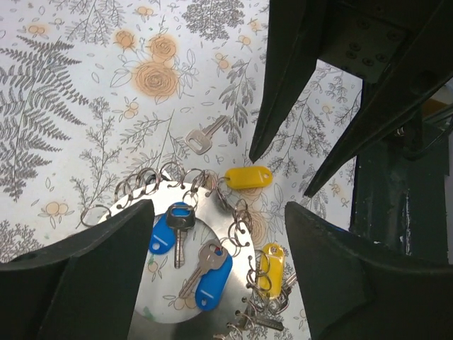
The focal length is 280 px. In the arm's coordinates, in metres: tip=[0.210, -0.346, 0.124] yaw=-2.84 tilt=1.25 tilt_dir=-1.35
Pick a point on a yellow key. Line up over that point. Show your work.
Yellow key: at (249, 177)
Spot straight below the gripper: (190, 233)
Offset right in the picture ≈ 0.052 m
Offset up in the picture ≈ 0.054 m
Picture right, in the arm's axes = (cos(yaw), sin(yaw)) = (cos(-2.84), sin(-2.84)) = (-0.955, -0.297)
Picture up, in the arm's axes = (-sin(yaw), cos(yaw)) = (0.297, -0.955)
Move = offset right * picture right + offset up * picture up = 0.052 * (-0.955, -0.297) + 0.054 * (0.297, -0.955) = (-0.034, -0.067) m
New position = tip + move = (0.210, -0.346) + (-0.034, -0.067) = (0.176, -0.413) m
Distance to move = sqrt((-0.034)^2 + (-0.067)^2) = 0.075 m
Already lined up (within 0.02 m)? 0.075 >= 0.02, so no
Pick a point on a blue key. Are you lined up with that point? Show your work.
Blue key: at (209, 290)
Spot straight below the gripper: (190, 233)
Offset right in the picture ≈ 0.016 m
Offset up in the picture ≈ -0.045 m
Picture right, in the arm's axes = (cos(yaw), sin(yaw)) = (cos(-2.84), sin(-2.84)) = (-0.955, -0.297)
Picture up, in the arm's axes = (-sin(yaw), cos(yaw)) = (0.297, -0.955)
Move = offset right * picture right + offset up * picture up = 0.016 * (-0.955, -0.297) + (-0.045) * (0.297, -0.955) = (-0.029, 0.038) m
New position = tip + move = (0.210, -0.346) + (-0.029, 0.038) = (0.181, -0.308) m
Distance to move = sqrt((-0.029)^2 + 0.038^2) = 0.048 m
Lined up (within 0.02 m)? 0.048 >= 0.02, so no
